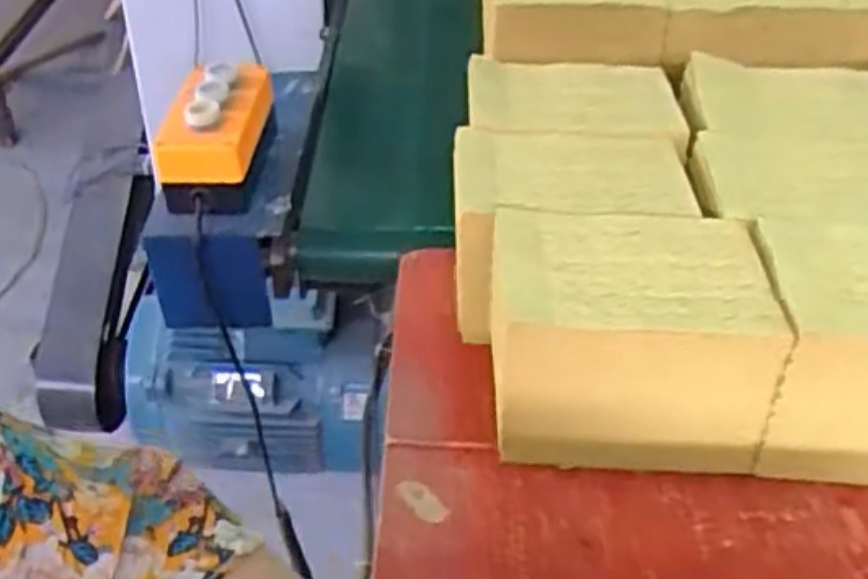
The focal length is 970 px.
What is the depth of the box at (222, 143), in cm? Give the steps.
Edges: (235, 66), (188, 214)
Physical size ≈ 13.3 cm
Size in pixels = √((235 − 188)² + (214 − 66)²) = 155 px
Distance = focal length × physical size ÷ size in pixels = 970 × 13.3 ÷ 155 = 83.2 cm
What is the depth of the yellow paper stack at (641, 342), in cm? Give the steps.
Edges: (490, 340), (794, 340)
Physical size ≈ 19.7 cm
Size in pixels = 794 − 490 = 304 px
Distance = focal length × physical size ÷ size in pixels = 970 × 19.7 ÷ 304 = 62.9 cm
